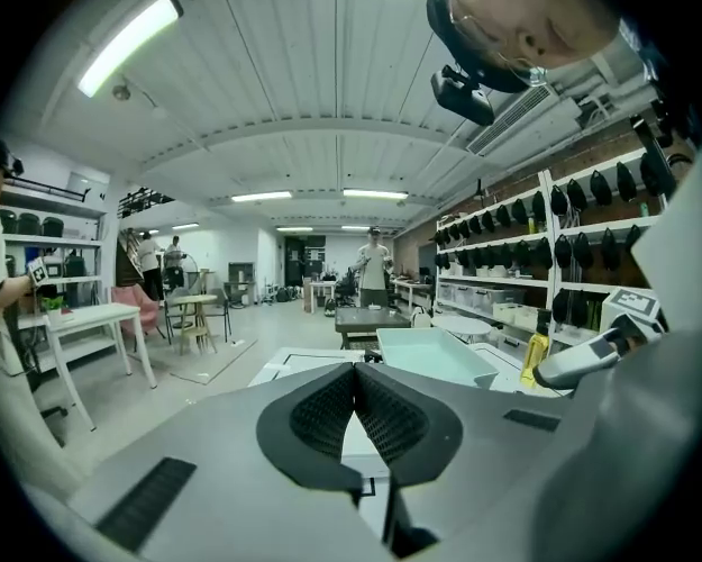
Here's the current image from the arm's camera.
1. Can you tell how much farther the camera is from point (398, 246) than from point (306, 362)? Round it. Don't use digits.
four hundred ninety-nine centimetres
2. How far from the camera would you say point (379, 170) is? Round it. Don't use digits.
two hundred eighty-six centimetres
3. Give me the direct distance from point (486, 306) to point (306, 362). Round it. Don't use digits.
two hundred twenty-three centimetres
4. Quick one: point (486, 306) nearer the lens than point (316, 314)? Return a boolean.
true
